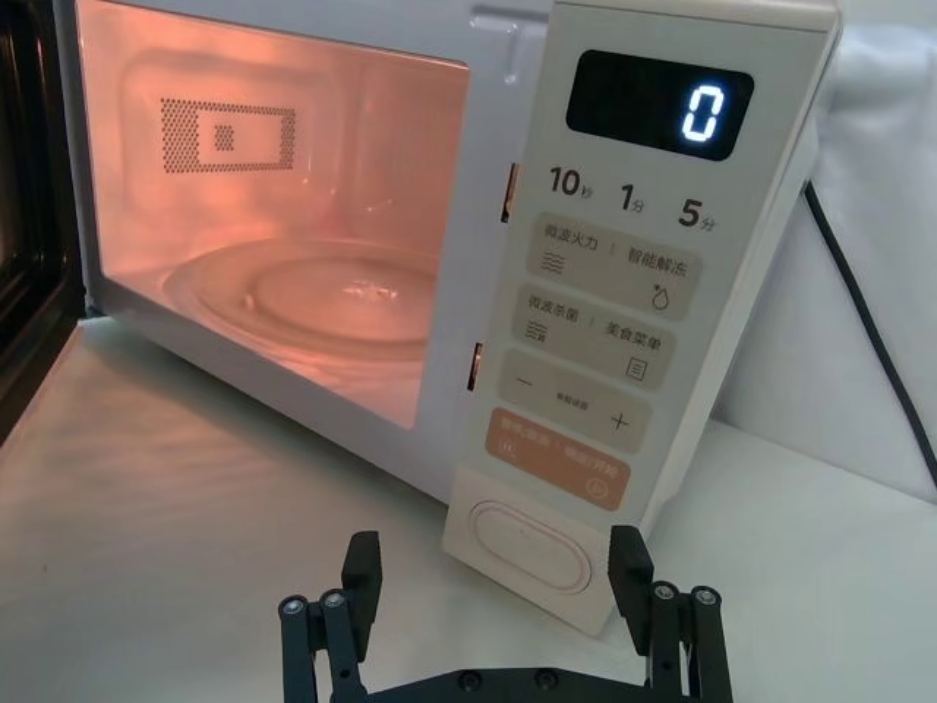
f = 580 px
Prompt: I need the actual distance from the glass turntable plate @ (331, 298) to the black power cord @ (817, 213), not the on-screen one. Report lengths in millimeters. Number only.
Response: 365

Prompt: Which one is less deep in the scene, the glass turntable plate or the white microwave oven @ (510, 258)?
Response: white microwave oven

